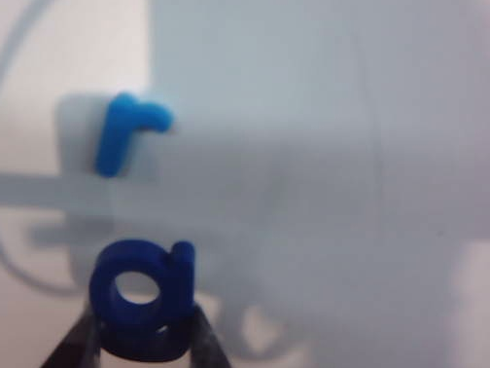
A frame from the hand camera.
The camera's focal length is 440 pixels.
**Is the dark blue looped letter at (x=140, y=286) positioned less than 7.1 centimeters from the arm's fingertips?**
yes

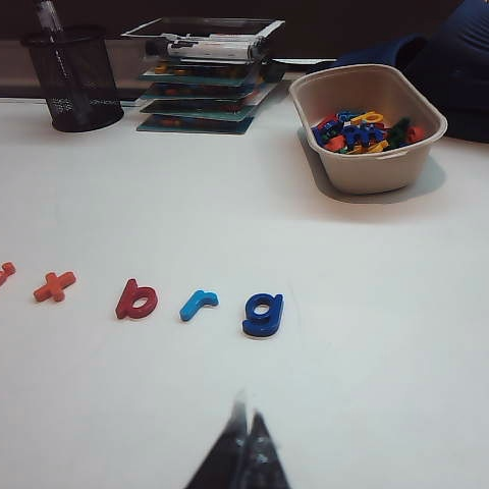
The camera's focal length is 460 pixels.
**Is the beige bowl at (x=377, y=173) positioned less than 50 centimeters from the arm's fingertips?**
yes

